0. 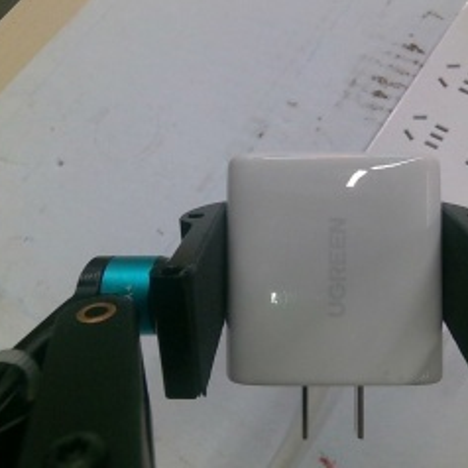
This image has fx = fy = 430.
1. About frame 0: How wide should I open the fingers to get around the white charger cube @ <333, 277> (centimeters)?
4.6 centimeters
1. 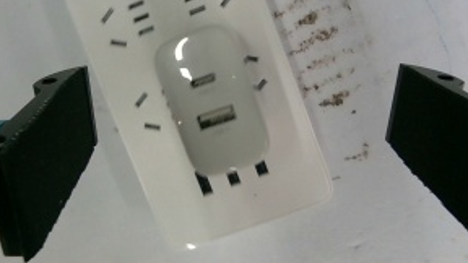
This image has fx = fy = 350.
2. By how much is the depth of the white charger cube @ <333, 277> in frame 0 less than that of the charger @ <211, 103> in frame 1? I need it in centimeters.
7.2 centimeters
